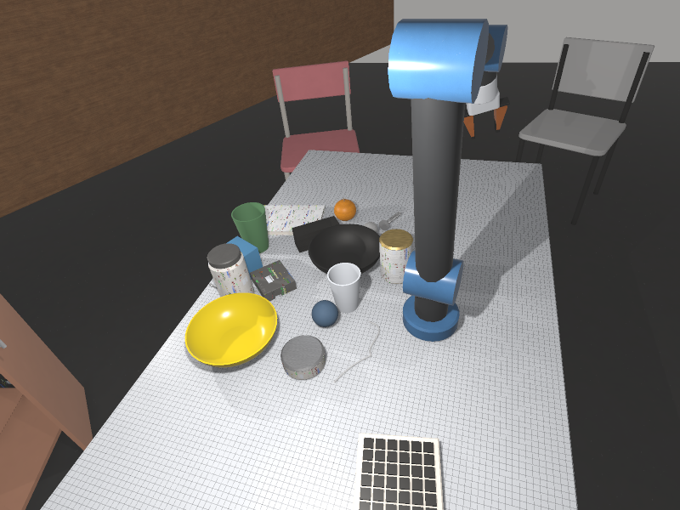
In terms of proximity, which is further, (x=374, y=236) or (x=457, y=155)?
(x=374, y=236)

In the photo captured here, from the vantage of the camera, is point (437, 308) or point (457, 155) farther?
point (437, 308)

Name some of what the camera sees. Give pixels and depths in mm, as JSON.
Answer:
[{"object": "bowl", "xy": [231, 330], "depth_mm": 897}, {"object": "ball", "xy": [325, 314], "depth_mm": 849}, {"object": "book", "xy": [291, 217], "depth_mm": 1183}, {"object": "jar", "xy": [229, 269], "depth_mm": 878}]

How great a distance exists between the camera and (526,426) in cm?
68.8

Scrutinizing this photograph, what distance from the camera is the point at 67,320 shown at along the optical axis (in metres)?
2.159

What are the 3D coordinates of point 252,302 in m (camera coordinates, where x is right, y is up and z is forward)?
(-0.192, -0.104, 0.915)

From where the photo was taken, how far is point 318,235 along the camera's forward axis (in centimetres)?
104.6

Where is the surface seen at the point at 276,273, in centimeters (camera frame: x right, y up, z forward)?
(-15.0, -4.3, 98.8)

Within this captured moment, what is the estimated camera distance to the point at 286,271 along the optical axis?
38.94 inches

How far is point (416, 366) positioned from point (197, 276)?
1.802 meters

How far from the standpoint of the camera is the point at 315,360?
0.781 m

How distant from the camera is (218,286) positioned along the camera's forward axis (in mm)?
914

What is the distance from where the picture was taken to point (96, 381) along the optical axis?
1852 millimetres

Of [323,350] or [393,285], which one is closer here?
[323,350]

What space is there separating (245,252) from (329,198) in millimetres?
379

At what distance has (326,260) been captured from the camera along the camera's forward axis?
1039 mm

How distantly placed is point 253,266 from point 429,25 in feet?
2.273

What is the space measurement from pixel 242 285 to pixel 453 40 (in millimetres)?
655
